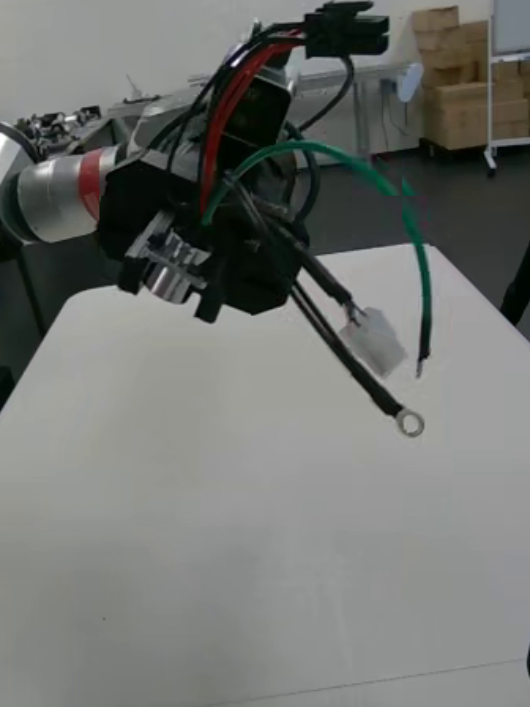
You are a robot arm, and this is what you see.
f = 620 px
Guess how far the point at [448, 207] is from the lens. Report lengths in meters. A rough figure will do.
roughly 3.58 meters
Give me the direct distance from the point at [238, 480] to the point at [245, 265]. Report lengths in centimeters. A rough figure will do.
roughly 36 centimeters
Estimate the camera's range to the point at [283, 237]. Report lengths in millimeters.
roughly 337 millimeters
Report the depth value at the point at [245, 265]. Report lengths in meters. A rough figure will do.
roughly 0.35 meters
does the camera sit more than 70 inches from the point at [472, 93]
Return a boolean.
true
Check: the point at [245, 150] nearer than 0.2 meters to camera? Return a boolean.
false
